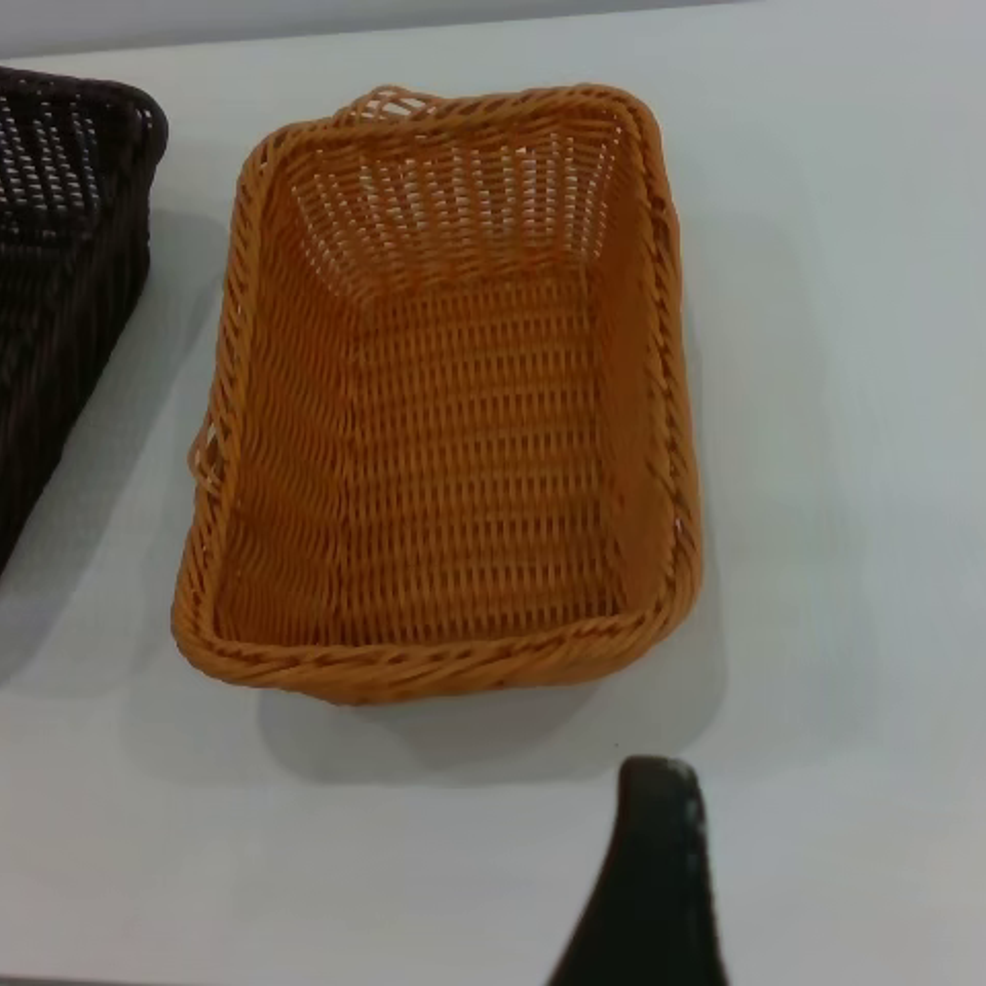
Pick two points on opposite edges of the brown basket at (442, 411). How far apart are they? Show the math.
Actual size ≈ 18.9 cm
Opposite edges: (212, 395), (689, 395)
Size in pixels = 689 - 212 = 477 px
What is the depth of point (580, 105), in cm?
53.8
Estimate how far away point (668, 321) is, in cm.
48.6
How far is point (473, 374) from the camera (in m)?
0.577
